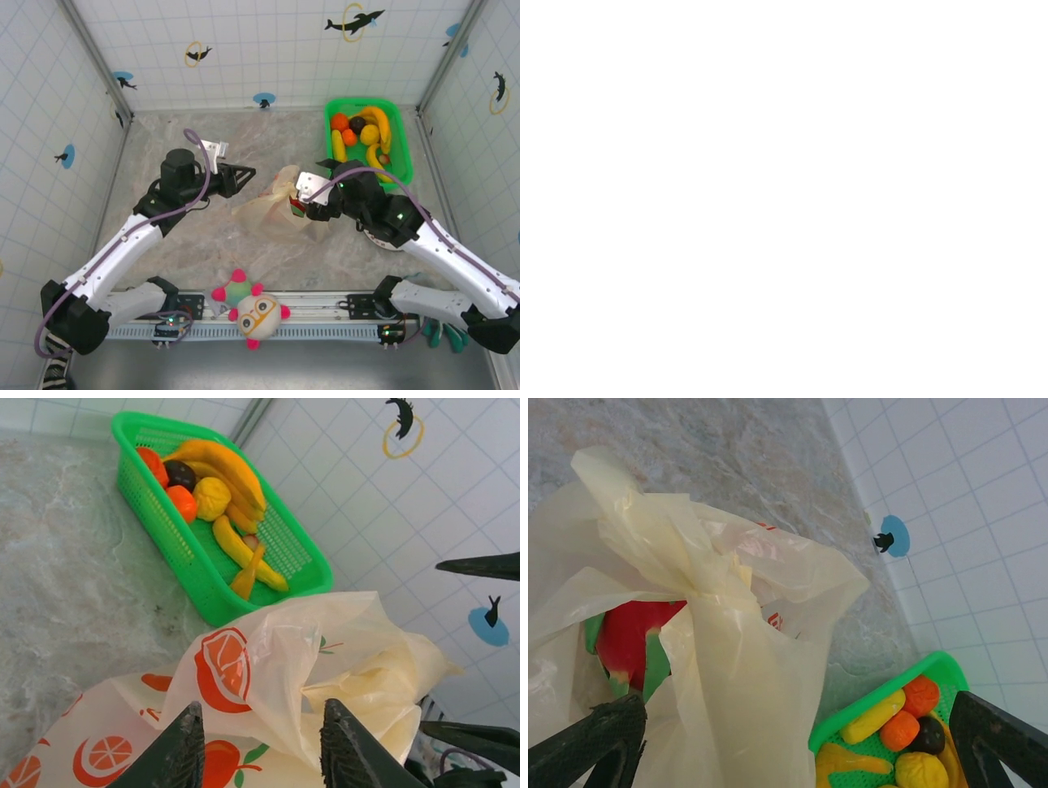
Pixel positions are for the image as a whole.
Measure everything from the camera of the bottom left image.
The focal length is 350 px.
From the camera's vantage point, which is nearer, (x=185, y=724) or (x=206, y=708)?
(x=185, y=724)

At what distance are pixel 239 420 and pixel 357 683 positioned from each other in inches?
31.03

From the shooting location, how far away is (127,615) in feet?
1.389

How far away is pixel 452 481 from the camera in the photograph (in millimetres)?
631

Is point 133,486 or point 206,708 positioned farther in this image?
point 133,486

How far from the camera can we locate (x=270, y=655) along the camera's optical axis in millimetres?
182

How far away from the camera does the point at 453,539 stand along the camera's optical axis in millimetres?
652

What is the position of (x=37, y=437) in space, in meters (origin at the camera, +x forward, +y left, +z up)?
(0.526, 0.338, 0.236)

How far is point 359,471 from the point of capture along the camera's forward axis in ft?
2.366

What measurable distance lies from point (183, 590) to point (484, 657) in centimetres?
58.5

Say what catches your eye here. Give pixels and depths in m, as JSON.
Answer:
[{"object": "bag", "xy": [269, 678], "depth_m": 0.176}, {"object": "green basket", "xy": [171, 554], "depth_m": 0.488}]

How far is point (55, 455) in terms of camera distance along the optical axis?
51.4cm

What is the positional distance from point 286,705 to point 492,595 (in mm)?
629

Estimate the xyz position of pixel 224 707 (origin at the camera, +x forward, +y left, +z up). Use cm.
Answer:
(18.5, 1.9, -6.1)

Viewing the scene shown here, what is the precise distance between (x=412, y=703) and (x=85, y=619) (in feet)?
1.145

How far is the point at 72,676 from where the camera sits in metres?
0.345

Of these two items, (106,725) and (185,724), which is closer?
(185,724)

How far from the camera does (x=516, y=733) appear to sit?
0.214 meters
